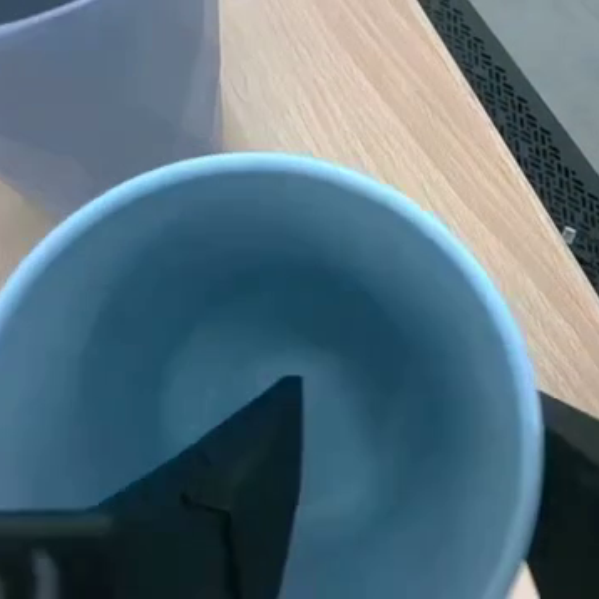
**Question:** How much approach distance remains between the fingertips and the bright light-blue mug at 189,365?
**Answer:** Moving straight along its axis, the tool tip reaches the level of the bright light-blue mug at 189,365 after 3.0 centimeters.

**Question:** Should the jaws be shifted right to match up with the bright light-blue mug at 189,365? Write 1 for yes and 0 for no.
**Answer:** 0

